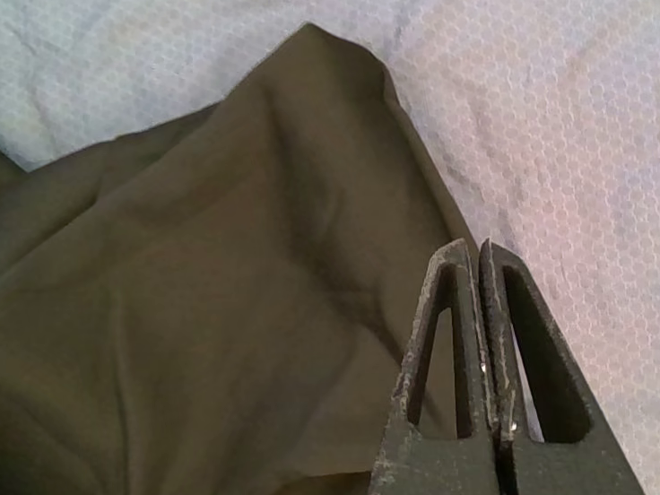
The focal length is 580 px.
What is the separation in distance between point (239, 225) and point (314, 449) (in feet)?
0.399

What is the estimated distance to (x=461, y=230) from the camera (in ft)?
0.969

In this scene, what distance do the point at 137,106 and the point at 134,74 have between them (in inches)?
0.76

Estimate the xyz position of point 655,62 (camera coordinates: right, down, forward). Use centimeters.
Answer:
(18.1, -10.4, 29.6)

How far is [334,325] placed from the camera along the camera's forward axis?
1.012 ft

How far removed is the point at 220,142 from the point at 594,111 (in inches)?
7.97

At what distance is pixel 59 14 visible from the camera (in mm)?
392

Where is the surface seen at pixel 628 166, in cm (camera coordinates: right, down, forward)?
(16.7, -4.6, 30.1)

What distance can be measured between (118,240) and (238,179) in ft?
0.227

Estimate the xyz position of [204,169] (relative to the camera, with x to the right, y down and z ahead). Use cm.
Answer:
(-6.1, -3.8, 30.3)

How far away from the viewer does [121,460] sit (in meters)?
0.335

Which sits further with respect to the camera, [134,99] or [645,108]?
[134,99]

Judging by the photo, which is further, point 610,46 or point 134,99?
point 134,99

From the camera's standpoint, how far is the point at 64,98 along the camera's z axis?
38.9 cm

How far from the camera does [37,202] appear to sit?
33.8 centimetres

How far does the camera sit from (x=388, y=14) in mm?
336

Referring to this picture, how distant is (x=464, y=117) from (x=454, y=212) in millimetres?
64

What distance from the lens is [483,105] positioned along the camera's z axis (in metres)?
0.321

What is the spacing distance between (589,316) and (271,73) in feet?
0.696

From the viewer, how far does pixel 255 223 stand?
0.313 meters

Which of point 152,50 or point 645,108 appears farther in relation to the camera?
point 152,50
